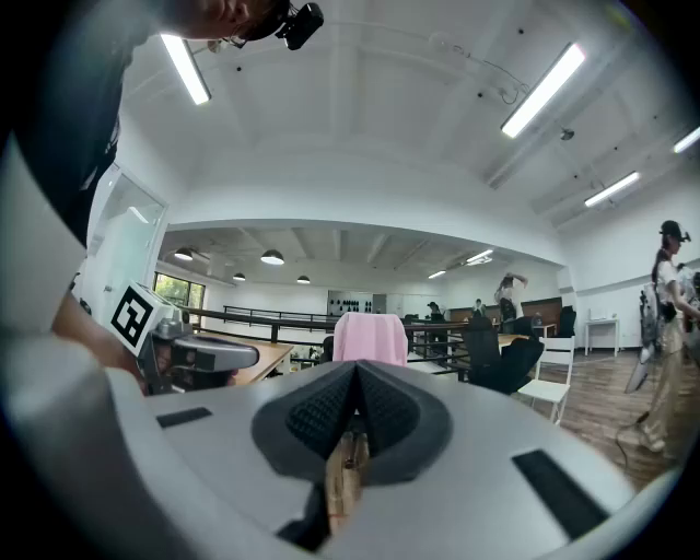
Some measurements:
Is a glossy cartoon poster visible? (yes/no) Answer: No
